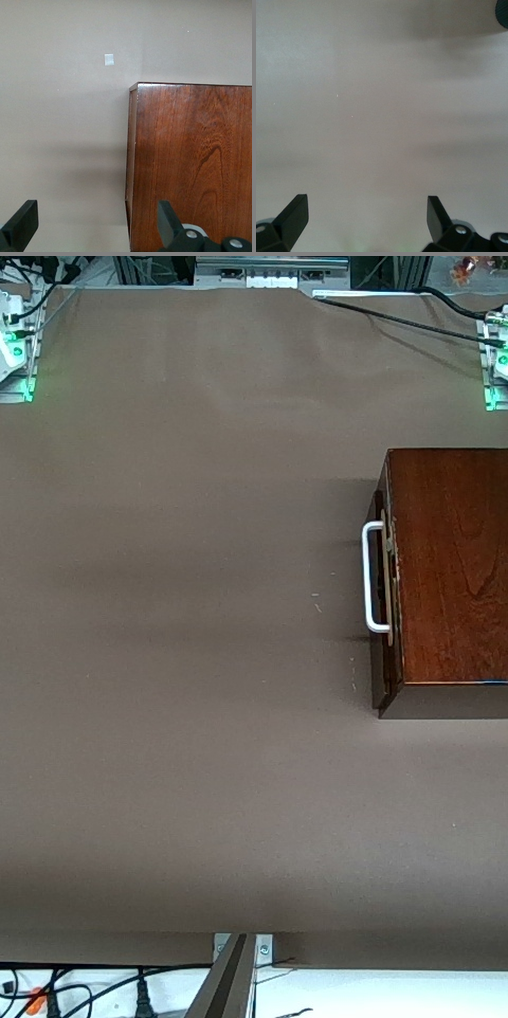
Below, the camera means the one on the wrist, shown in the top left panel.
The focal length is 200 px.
Any idea how far pixel 63,32 is from the wooden box seen at 198,162 (m)?
Around 0.473 metres, point to point.
Quick one: depth of the wooden box seen at 198,162 (m)?
0.398 metres, roughly.
What's the z-distance of pixel 188,205 from the camera (m)?
About 0.409 metres from the camera.
Depth reading at pixel 63,32 (m)?
Roughly 0.546 metres from the viewpoint.
